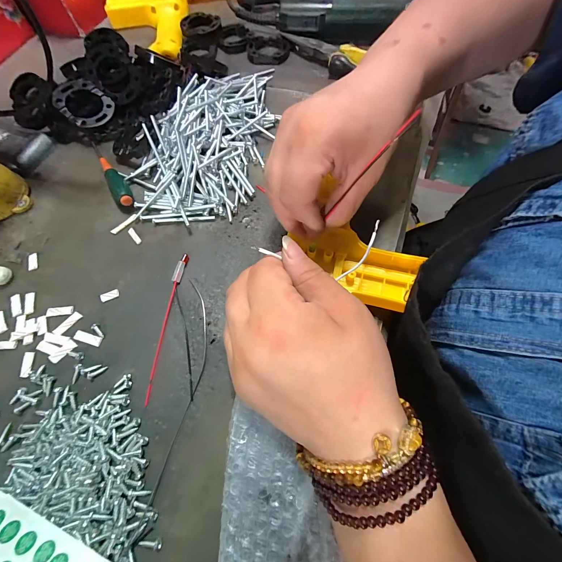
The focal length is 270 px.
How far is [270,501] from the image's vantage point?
0.16 metres

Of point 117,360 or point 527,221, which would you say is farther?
point 117,360

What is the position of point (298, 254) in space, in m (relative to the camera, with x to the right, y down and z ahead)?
(0.010, -0.016, 0.161)

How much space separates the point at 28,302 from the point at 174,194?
161 millimetres

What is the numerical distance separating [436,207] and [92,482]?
141.2 cm

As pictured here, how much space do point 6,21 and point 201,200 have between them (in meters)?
0.47

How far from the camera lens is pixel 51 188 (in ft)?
0.93

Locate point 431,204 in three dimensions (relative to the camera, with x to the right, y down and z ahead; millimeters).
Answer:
(690, -350, 1222)

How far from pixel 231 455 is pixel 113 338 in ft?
0.45

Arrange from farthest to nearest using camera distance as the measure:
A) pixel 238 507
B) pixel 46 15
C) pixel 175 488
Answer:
pixel 46 15
pixel 175 488
pixel 238 507

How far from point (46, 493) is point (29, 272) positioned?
182mm

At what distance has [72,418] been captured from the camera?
0.636 feet

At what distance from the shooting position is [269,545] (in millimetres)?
153

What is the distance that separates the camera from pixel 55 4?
38.2cm

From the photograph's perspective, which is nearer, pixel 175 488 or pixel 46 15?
pixel 175 488

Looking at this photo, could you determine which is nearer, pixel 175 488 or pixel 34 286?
pixel 175 488

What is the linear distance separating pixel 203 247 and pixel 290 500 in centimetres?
20.1

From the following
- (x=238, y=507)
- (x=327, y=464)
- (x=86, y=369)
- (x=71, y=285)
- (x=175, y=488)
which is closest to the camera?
(x=327, y=464)

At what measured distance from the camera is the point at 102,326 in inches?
8.86

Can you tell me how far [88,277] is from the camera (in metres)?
0.24

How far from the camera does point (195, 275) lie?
23.8 centimetres

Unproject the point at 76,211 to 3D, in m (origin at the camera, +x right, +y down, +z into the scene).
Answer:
(-0.209, -0.071, 0.271)

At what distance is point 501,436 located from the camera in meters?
0.13
